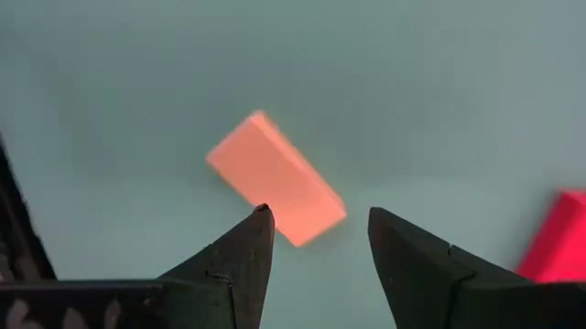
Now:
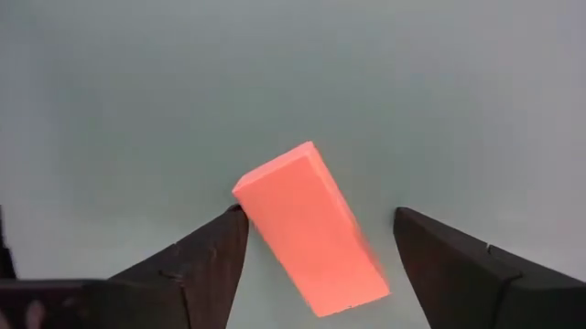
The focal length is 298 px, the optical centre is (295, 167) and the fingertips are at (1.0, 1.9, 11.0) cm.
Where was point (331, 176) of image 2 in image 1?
[283, 134]
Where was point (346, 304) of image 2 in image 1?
[312, 230]
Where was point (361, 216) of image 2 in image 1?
[314, 161]
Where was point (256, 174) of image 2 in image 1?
[222, 144]
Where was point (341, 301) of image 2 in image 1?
[308, 227]
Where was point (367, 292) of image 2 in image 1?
[326, 217]
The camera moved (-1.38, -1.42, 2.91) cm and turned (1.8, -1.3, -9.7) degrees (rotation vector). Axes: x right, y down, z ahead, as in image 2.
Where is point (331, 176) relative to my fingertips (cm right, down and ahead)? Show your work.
Same point in image 1: (283, 134)
Lens distortion: small
Corrected for the turn = (283, 134) rotated by (-1.8, 1.3, 9.7) degrees = (295, 142)
Parallax in x = 295 − 331 = -36 px
Pixels from centre = 295 − 295 = 0 px
Depth = (focal length × move right − pixels from centre × move ahead) ÷ parallax = (298 × (-1.38) − 0 × 2.91) ÷ (-36) = (-411.24 − 0) ÷ (-36) = -411.24 ÷ (-36) = 11.4 cm
Right of the camera = (x − centre x) × depth ÷ focal length = (331 − 295) × 11.4 ÷ 298 = 1.4 cm
Down from the camera = (y − centre y) × depth ÷ focal length = (176 − 167) × 11.4 ÷ 298 = 0.3 cm
Offset = (right, down, depth) − fingertips = (1.4, 0.3, 11.4) − (1.0, 1.9, 11.0) = (0.4, -1.6, 0.4) cm
Between the fingers? maybe
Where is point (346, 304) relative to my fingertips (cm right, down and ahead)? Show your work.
Same point in image 1: (312, 230)
Lens distortion: small
Corrected for the turn = (312, 230) rotated by (-1.8, 1.3, 9.7) degrees = (307, 242)
Parallax in y = 242 − 304 = -62 px
Pixels from centre = 242 − 167 = 75 px
Depth = (focal length × move down − pixels from centre × move ahead) ÷ parallax = (298 × (-1.42) − 75 × 2.91) ÷ (-62) = (-423.16 − 218.25) ÷ (-62) = -641.41 ÷ (-62) = 10.3 cm
Right of the camera = (x − centre x) × depth ÷ focal length = (346 − 295) × 10.3 ÷ 298 = 1.8 cm
Down from the camera = (y − centre y) × depth ÷ focal length = (304 − 167) × 10.3 ÷ 298 = 4.7 cm
Offset = (right, down, depth) − fingertips = (1.8, 4.7, 10.3) − (1.0, 1.9, 11.0) = (0.8, 2.8, -0.7) cm
Between the fingers? no
